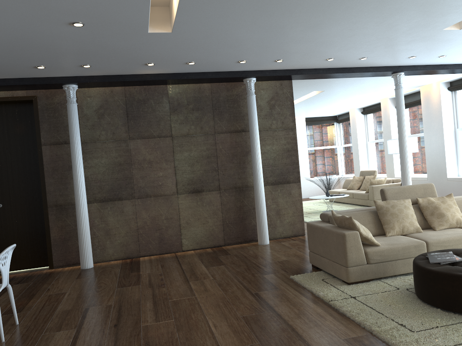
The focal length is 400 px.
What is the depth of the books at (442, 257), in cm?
375.6
